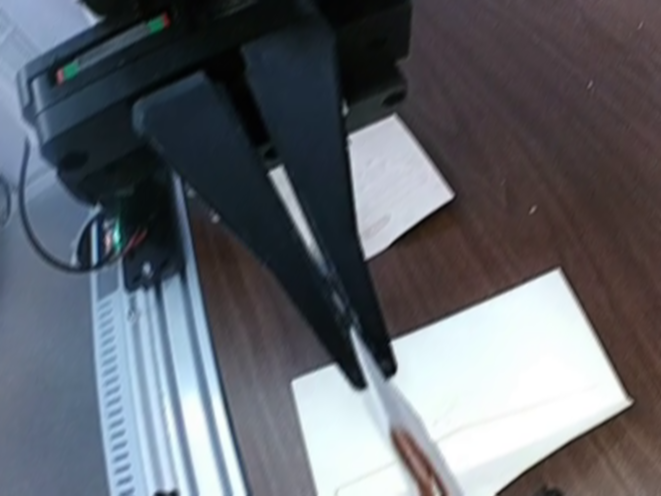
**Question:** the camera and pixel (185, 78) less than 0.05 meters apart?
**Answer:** no

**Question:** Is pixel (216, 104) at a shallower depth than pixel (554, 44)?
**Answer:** yes

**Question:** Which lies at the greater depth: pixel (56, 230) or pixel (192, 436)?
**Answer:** pixel (56, 230)

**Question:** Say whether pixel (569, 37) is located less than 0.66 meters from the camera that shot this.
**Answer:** yes

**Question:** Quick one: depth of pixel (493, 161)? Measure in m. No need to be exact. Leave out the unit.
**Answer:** 0.45

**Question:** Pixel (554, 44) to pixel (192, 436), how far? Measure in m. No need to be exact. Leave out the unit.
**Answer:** 0.50

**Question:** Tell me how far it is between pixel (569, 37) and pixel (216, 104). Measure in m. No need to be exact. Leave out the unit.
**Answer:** 0.51

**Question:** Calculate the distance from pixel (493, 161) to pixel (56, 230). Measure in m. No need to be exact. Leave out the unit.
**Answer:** 0.52

